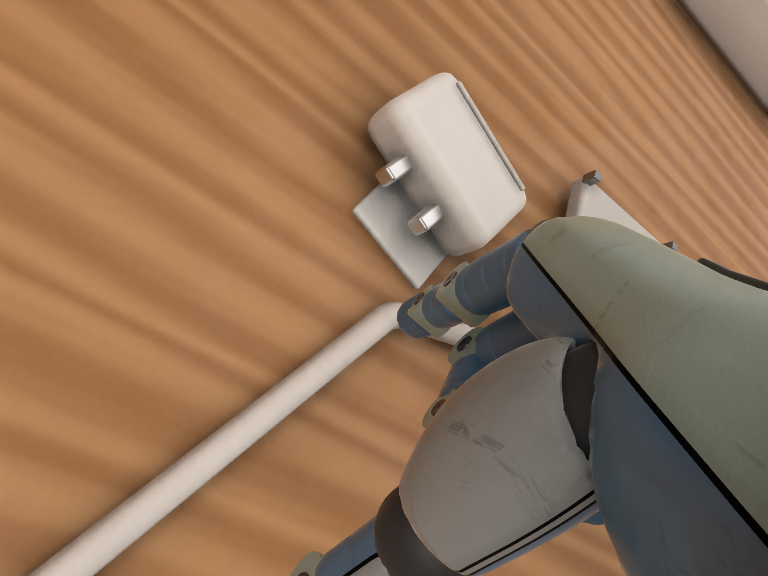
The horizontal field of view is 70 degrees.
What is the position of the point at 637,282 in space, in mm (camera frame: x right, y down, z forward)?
(35, -1, 77)

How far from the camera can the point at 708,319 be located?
0.063 m

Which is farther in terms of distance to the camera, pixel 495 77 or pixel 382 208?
pixel 495 77

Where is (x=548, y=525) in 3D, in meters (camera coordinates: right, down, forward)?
(0.023, 0.033, 0.077)

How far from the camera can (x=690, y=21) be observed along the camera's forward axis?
507mm

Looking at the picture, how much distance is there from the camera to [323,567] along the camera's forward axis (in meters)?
0.102

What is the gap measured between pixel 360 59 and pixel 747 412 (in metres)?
0.253

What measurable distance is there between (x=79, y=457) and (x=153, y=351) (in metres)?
0.039

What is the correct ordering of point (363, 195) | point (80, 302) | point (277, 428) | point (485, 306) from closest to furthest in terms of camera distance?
1. point (485, 306)
2. point (80, 302)
3. point (277, 428)
4. point (363, 195)

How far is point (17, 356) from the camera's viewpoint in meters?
0.167

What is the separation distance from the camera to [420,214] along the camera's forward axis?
0.244 metres

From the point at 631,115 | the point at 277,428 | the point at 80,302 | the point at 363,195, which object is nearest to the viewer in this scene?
the point at 80,302

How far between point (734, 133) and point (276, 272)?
487 mm

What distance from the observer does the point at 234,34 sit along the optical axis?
0.233m

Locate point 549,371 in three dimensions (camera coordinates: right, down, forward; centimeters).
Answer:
(2.3, 1.1, 7.5)

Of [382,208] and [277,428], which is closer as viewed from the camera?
[277,428]

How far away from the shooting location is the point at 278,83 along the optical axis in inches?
9.45

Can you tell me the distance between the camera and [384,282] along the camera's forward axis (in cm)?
25.0

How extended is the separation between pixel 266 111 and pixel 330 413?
128 millimetres

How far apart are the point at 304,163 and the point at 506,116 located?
0.474 feet

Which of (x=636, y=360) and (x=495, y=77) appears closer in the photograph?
(x=636, y=360)

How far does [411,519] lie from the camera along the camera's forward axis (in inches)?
3.39
